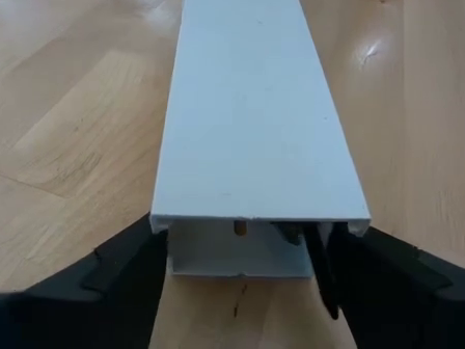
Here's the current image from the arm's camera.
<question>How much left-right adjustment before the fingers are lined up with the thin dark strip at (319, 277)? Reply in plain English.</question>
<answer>That's 2.0 centimetres right.</answer>
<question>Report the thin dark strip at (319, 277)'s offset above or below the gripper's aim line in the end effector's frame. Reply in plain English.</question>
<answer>Moving 0.9 centimetres down aligns it.</answer>
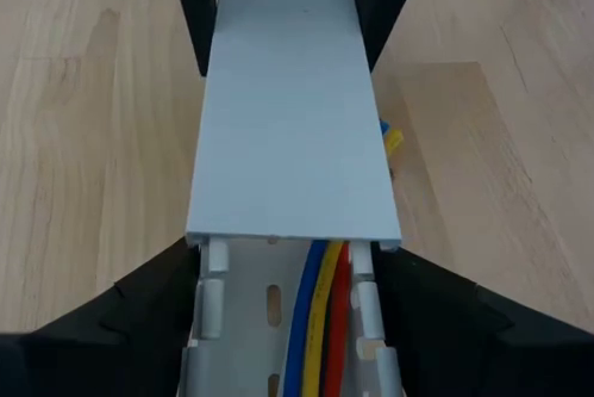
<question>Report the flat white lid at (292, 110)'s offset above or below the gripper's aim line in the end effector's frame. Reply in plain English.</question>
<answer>Moving 3.9 centimetres up aligns it.</answer>
